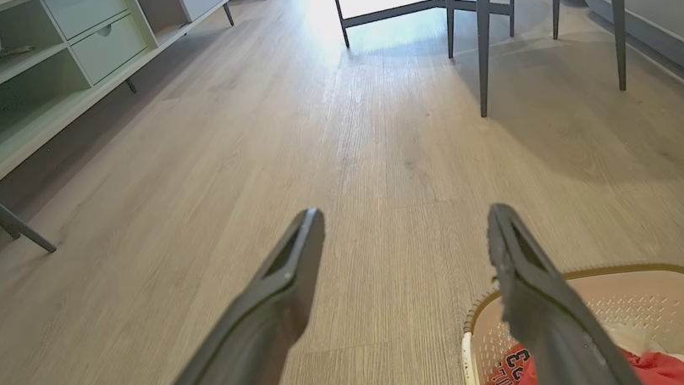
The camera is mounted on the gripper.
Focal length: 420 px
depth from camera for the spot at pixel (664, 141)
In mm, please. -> roughly 793 millimeters
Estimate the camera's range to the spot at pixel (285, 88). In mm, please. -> roughly 1559 millimeters
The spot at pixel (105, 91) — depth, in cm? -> roughly 148.4 centimeters
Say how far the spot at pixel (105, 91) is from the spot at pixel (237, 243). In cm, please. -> roughly 90.2 centimeters
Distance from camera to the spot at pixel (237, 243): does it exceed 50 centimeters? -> yes
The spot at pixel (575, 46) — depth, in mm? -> roughly 1256 millimeters
